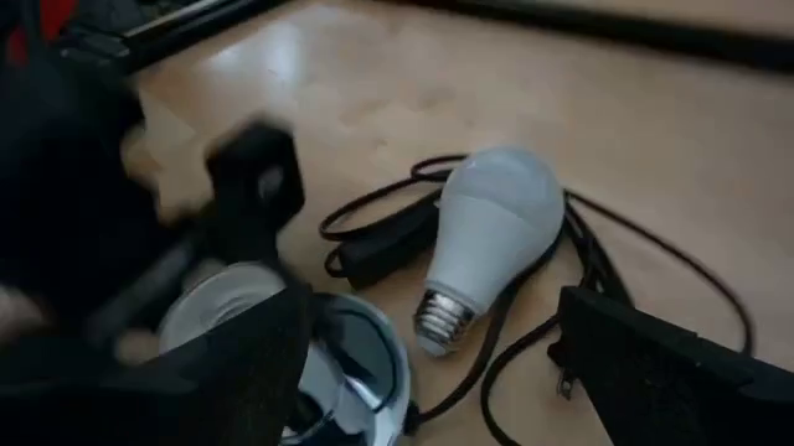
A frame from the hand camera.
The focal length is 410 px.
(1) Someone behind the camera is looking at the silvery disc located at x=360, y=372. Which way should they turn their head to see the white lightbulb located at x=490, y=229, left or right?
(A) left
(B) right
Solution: (B)
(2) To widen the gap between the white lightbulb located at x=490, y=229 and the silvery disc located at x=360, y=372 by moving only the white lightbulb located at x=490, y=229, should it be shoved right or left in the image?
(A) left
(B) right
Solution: (B)
